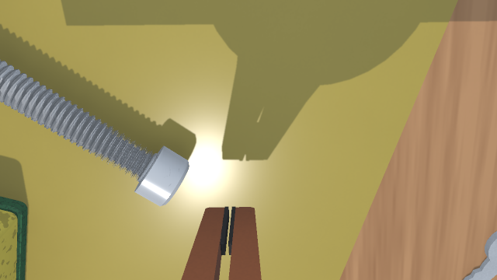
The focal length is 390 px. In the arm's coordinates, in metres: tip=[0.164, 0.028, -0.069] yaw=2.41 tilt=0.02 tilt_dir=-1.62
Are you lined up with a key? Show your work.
Key: at (488, 264)
Where the gripper would land: (234, 181)
Error right in the picture ≈ 0.101 m
Error up in the picture ≈ -0.038 m
Picture right, in the arm's axes = (cos(yaw), sin(yaw)) = (cos(2.41), sin(2.41)) = (-0.744, 0.668)
Picture up, in the arm's axes = (-sin(yaw), cos(yaw)) = (-0.668, -0.744)
Move = error right × picture right + error up × picture up = 0.101 × (-0.744, 0.668) + (-0.038) × (-0.668, -0.744) = (-0.050, 0.096) m
Target = tip + move = (0.164, 0.028) + (-0.050, 0.096) = (0.114, 0.124) m
Distance to move = √((-0.050)² + 0.096²) = 0.108 m
Lined up (within 0.02 m)? 0.108 ≥ 0.02, so no
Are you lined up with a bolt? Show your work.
Bolt: at (93, 135)
Where the gripper would land: (234, 181)
Error right in the picture ≈ -0.045 m
Error up in the picture ≈ 0.024 m
Picture right, in the arm's axes = (cos(yaw), sin(yaw)) = (cos(2.41), sin(2.41)) = (-0.744, 0.668)
Picture up, in the arm's axes = (-sin(yaw), cos(yaw)) = (-0.668, -0.744)
Move = error right × picture right + error up × picture up = -0.045 × (-0.744, 0.668) + 0.024 × (-0.668, -0.744) = (0.017, -0.048) m
Target = tip + move = (0.164, 0.028) + (0.017, -0.048) = (0.181, -0.020) m
Distance to move = √(0.017² + (-0.048)²) = 0.051 m
Lined up (within 0.02 m)? 0.051 ≥ 0.02, so no
